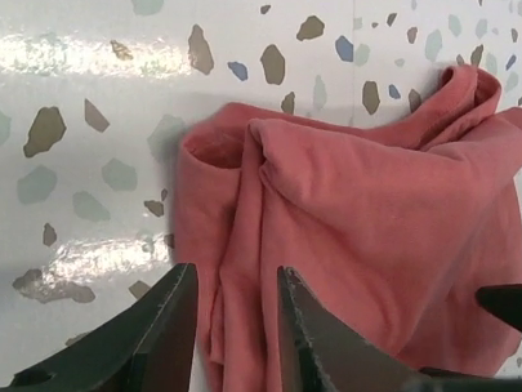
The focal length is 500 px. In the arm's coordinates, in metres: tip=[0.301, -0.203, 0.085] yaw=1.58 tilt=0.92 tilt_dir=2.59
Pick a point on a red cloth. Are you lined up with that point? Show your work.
Red cloth: pixel (397, 217)
Spot straight below the gripper: (137, 234)
Gap right in the picture ≈ 0.099 m
Gap up in the picture ≈ 0.006 m
Picture right, in the arm's axes = (cos(yaw), sin(yaw)) = (cos(1.58), sin(1.58)) = (-0.009, 1.000)
Picture up, in the arm's axes = (-sin(yaw), cos(yaw)) = (-1.000, -0.009)
Move = gap right × picture right + gap up × picture up = 0.099 × (-0.009, 1.000) + 0.006 × (-1.000, -0.009) = (-0.007, 0.099) m
Target = tip + move = (0.301, -0.203) + (-0.007, 0.099) = (0.294, -0.104) m
Length of the move = √((-0.007)² + 0.099²) = 0.099 m
Lined up (within 0.02 m)? 0.099 ≥ 0.02, so no
